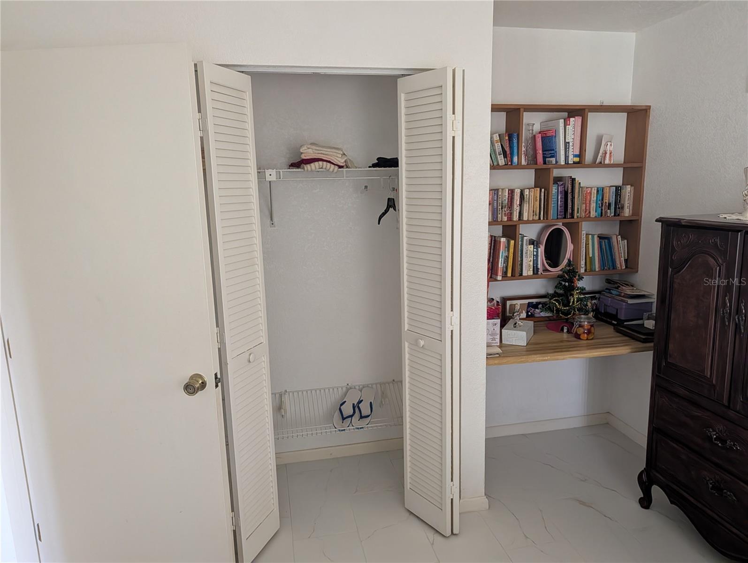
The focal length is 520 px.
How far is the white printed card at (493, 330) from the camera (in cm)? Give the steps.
Edges: (493, 318), (493, 345)
Actual size ≈ 14.4 cm
Apparent size = 345 - 318 = 27 px
Depth = focal length × actual size / apparent size = 520 × 14.4 / 27 = 277.3 cm
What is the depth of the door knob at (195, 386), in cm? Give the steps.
Edges: (203, 375), (186, 394)
Actual size ≈ 8.9 cm
Apparent size = √((203 - 186)² + (394 - 375)²) = 25 px
Depth = focal length × actual size / apparent size = 520 × 8.9 / 25 = 185.1 cm
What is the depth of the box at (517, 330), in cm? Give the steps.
Edges: (501, 332), (533, 332)
Actual size ≈ 17.5 cm
Apparent size = 533 - 501 = 32 px
Depth = focal length × actual size / apparent size = 520 × 17.5 / 32 = 284.4 cm
